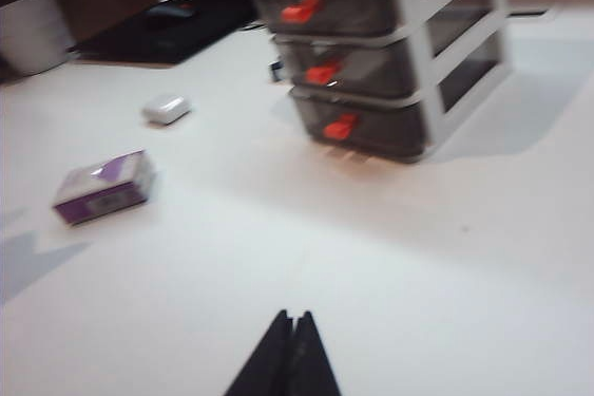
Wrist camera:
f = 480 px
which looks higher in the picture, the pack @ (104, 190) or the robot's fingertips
The pack @ (104, 190)
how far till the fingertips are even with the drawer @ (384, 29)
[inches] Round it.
About 10 inches
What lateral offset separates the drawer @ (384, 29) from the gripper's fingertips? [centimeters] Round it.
Right 3 centimeters
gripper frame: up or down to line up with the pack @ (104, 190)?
Down
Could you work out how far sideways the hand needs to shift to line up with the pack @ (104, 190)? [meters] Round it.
Left 0.20 meters
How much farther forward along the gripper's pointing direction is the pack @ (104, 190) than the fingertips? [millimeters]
About 268 millimeters
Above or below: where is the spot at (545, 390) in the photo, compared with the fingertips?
Below
